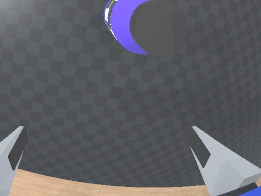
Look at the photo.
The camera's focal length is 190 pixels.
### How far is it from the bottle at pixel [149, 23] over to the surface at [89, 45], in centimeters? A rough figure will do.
11 centimeters

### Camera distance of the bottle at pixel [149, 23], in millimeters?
87 millimeters

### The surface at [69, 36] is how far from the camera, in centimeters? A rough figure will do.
17 centimeters

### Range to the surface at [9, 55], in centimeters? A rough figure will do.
17 centimeters

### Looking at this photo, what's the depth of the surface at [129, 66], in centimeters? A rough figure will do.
21 centimeters

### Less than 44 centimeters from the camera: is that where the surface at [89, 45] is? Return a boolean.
true

